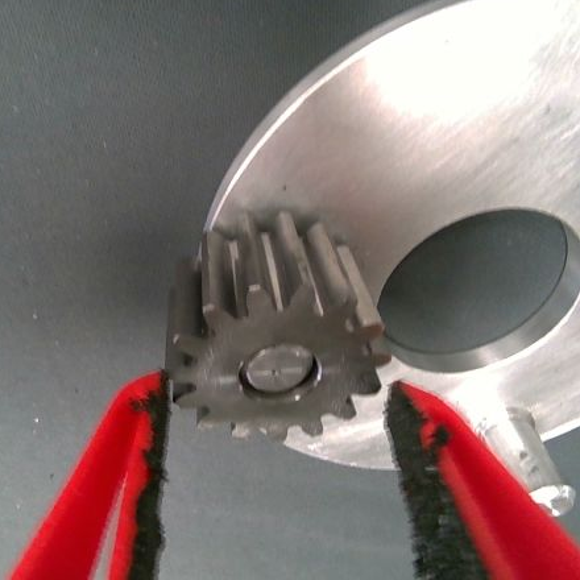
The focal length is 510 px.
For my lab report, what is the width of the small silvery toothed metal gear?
About 3.6 cm.

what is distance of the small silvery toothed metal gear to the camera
About 8.6 cm.

